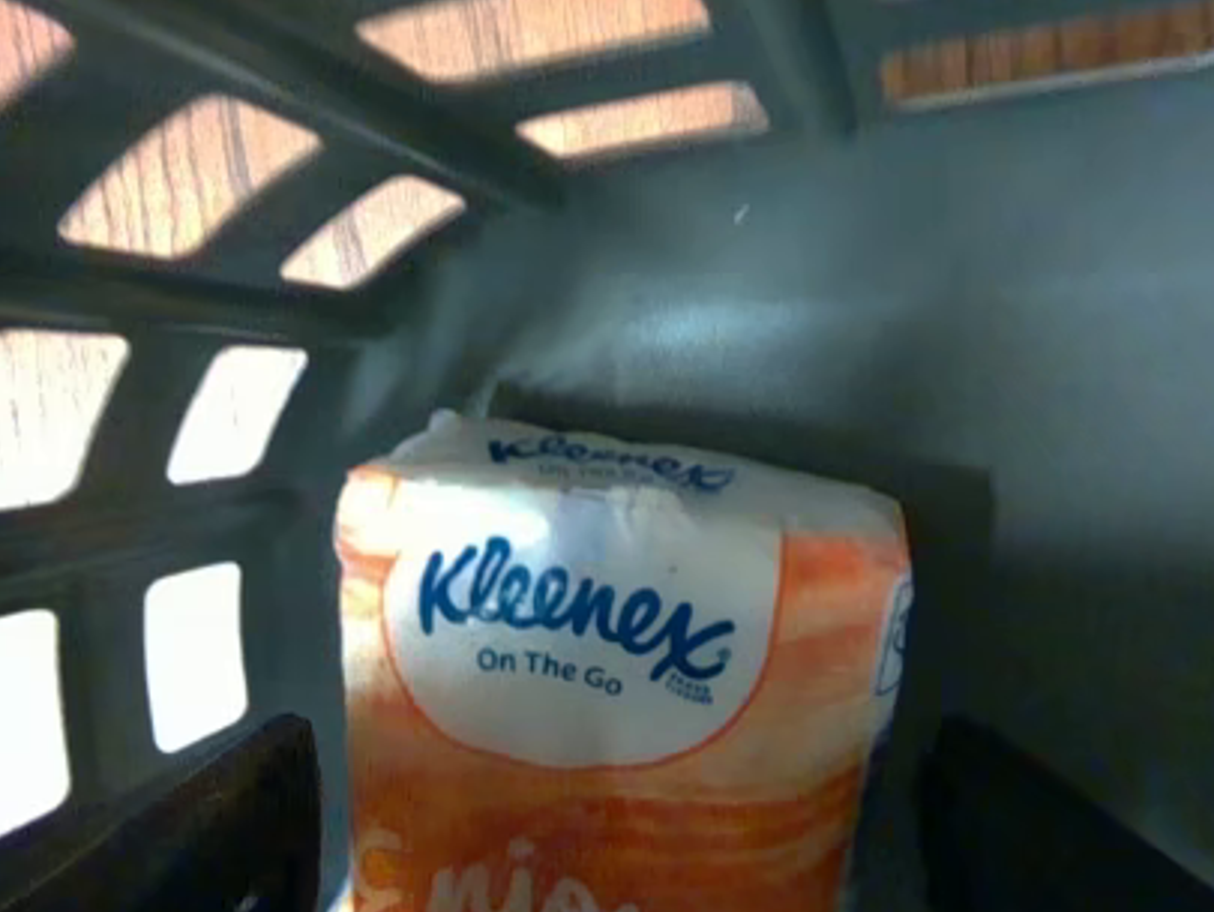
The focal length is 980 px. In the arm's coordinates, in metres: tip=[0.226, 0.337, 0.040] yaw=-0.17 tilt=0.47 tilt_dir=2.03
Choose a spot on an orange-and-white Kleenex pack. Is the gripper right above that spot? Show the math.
Orange-and-white Kleenex pack: pixel (627, 604)
Where the gripper would land: (602, 775)
Error right in the picture ≈ 0.005 m
Error up in the picture ≈ 0.020 m
Picture right, in the arm's axes = (cos(yaw), sin(yaw)) = (cos(-0.17), sin(-0.17)) = (0.986, -0.169)
Picture up, in the arm's axes = (-sin(yaw), cos(yaw)) = (0.169, 0.986)
Move = error right · picture right + error up · picture up = 0.005 · (0.986, -0.169) + 0.020 · (0.169, 0.986) = (0.008, 0.019) m
Goal = tip + move = (0.226, 0.337) + (0.008, 0.019) = (0.234, 0.356) m
Distance to move = √(0.008² + 0.019²) = 0.021 m
Lined up (within 0.02 m)? 0.021 ≥ 0.02, so no
